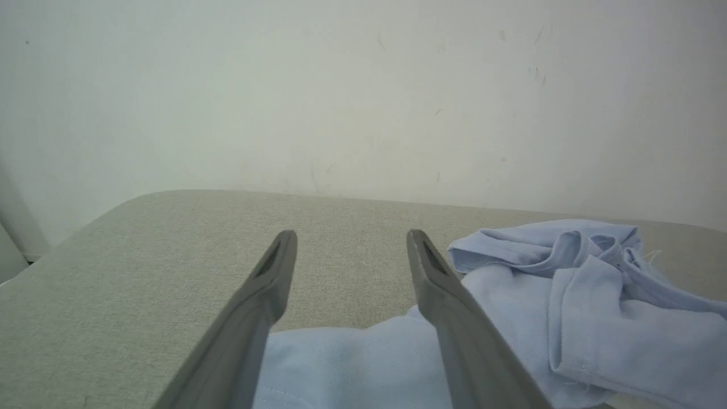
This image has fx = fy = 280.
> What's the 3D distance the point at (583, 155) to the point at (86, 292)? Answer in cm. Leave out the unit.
79.3
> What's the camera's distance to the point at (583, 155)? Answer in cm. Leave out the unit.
56.2
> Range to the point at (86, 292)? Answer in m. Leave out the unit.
0.248
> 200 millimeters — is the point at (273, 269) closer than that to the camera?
Yes.
